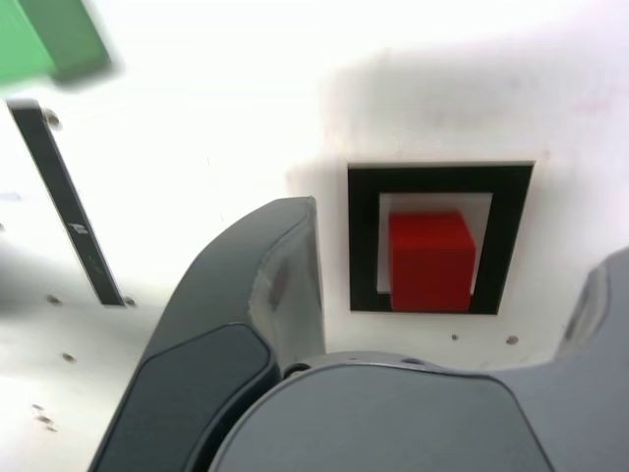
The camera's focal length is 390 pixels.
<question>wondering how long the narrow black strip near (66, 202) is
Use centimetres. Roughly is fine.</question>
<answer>15 cm</answer>
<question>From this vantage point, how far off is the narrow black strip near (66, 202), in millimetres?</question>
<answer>245 mm</answer>
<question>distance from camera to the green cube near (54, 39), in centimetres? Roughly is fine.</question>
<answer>16 cm</answer>
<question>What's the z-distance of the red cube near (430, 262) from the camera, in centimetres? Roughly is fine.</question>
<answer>19 cm</answer>
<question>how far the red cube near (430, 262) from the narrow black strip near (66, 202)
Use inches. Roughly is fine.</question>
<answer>9 in</answer>
